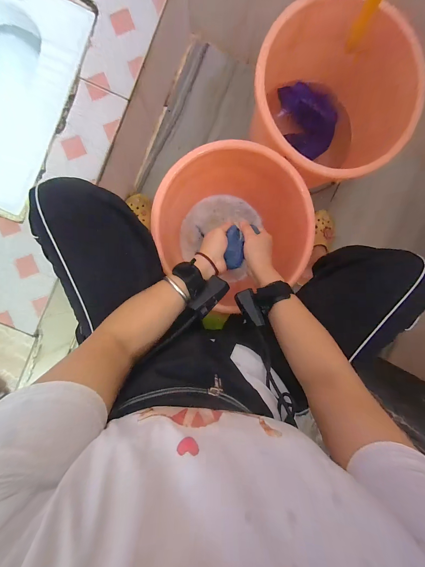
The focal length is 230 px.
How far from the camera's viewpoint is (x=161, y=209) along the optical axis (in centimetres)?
43.5

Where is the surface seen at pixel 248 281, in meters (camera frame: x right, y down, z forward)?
(0.070, -0.004, 0.446)

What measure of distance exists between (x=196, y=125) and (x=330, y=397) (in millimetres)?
770

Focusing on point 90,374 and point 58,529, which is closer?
point 58,529

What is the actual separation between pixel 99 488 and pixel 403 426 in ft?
1.829

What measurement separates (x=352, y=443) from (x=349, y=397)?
0.047 metres

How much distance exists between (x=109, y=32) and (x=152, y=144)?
23.1 cm

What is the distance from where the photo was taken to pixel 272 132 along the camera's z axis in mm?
427

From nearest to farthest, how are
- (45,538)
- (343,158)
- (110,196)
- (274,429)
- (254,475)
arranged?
(45,538)
(254,475)
(274,429)
(110,196)
(343,158)

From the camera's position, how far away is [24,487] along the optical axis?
0.412ft

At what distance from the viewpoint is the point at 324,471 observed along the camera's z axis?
7.01 inches

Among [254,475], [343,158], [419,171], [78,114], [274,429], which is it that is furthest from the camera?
[419,171]

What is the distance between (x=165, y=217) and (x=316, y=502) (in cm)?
45.8

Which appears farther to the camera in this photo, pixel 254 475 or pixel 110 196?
pixel 110 196

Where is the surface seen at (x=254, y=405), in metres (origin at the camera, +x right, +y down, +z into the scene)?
(0.054, 0.154, 0.285)

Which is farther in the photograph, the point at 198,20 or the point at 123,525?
the point at 198,20

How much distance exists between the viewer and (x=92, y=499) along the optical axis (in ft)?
0.420

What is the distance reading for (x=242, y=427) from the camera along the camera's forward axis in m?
0.198

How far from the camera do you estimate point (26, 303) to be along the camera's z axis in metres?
0.553

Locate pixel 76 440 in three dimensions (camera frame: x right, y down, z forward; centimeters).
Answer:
(-9.9, 11.4, 16.4)

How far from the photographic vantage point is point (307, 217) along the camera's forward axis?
45.2 cm

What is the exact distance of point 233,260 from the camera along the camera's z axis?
43.4cm

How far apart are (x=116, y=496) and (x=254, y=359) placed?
0.260 metres
